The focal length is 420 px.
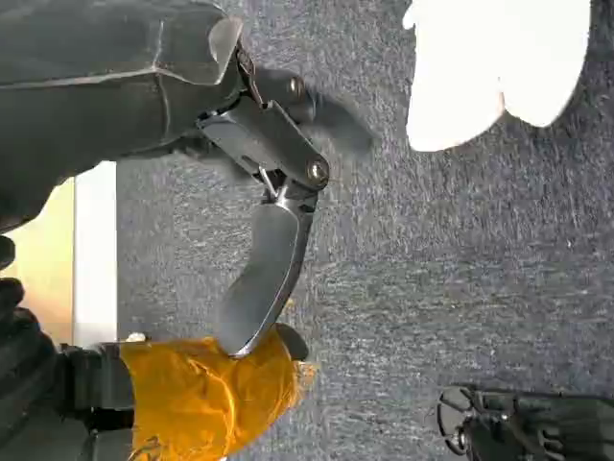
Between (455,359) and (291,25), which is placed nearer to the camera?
(455,359)

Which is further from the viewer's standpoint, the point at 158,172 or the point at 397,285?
the point at 158,172

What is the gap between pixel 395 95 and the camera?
2.244 feet

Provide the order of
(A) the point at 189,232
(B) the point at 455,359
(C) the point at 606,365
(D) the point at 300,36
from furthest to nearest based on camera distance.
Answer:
(A) the point at 189,232 → (D) the point at 300,36 → (B) the point at 455,359 → (C) the point at 606,365

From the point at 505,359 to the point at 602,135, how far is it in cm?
29.7

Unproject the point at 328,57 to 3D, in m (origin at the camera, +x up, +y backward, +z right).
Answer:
(0.325, -0.784, 0.040)

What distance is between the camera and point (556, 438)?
19.02 inches

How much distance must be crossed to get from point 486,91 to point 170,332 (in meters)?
0.984

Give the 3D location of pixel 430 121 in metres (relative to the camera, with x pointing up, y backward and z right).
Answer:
(0.111, -0.430, 0.126)

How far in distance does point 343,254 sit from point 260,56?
48.9 centimetres

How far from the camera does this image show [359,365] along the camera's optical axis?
692 mm

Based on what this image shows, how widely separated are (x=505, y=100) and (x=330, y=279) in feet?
1.410

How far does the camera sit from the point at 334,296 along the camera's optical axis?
2.414 ft

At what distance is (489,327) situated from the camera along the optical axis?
561 millimetres

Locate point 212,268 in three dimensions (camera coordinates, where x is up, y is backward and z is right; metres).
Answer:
(-0.093, -1.013, -0.231)

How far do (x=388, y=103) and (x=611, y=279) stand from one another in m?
0.402

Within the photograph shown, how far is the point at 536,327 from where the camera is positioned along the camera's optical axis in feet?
1.724

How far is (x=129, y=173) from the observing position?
4.380ft

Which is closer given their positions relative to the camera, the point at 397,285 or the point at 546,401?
the point at 546,401

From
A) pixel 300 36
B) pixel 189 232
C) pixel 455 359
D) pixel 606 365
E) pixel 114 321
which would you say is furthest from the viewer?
pixel 114 321

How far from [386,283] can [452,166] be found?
20.5cm

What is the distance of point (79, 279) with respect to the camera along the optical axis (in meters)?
1.338

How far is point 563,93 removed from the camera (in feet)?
1.146
